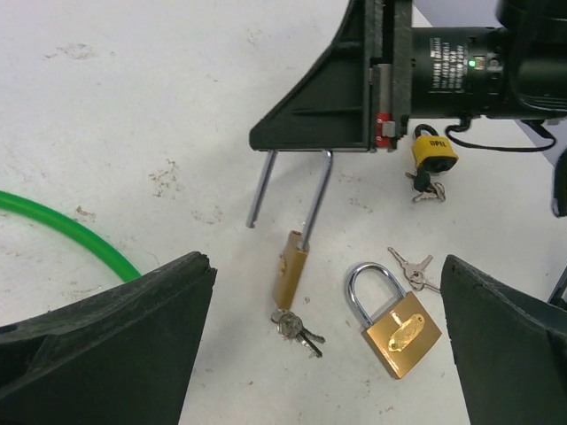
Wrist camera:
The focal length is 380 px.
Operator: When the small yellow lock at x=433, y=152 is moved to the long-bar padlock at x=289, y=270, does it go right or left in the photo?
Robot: left
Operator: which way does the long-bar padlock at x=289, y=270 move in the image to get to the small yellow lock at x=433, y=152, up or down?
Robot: up
